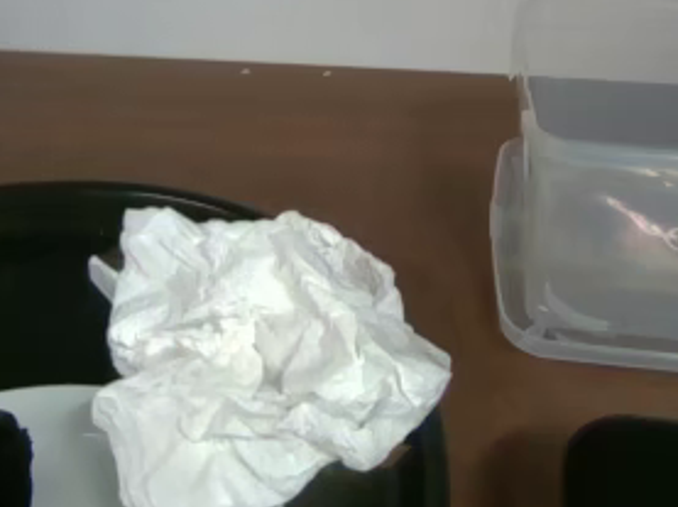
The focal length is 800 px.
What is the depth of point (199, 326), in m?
0.298
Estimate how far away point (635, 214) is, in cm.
31.3
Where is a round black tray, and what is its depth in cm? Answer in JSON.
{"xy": [11, 334], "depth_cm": 34.7}
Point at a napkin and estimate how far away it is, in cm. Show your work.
Pixel: (282, 383)
Opposite edges: (96, 424), (383, 265)
Size in the image = sqrt((383 - 96)**2 + (424 - 265)**2) = 328 px
Real size ~ 11.5 cm
Depth = focal length * real size / size in the image = 800 * 11.5 / 328 = 28.0 cm
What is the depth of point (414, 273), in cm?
40.2
